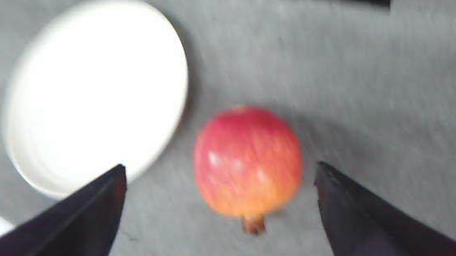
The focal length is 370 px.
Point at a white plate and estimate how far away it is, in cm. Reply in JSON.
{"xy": [97, 91], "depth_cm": 38.3}
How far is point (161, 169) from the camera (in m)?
0.329
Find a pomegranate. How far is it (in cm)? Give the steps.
Pixel: (248, 156)
Opposite edges: (203, 127), (289, 198)
Apparent size = sqrt((289 - 203)^2 + (198 - 127)^2) = 112 px
Actual size: about 7.6 cm
Distance = focal length * actual size / apparent size = 370 * 7.6 / 112 = 25.1 cm
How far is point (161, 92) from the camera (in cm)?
35.3
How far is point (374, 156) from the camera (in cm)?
27.5
